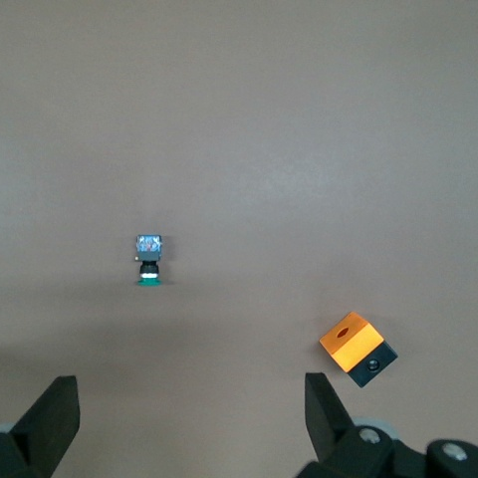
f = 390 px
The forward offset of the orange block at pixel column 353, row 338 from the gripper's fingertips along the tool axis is 368 millimeters.
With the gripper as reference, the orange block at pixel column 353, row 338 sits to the right.
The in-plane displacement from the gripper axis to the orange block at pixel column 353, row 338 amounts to 207 millimeters right and 122 millimeters down.
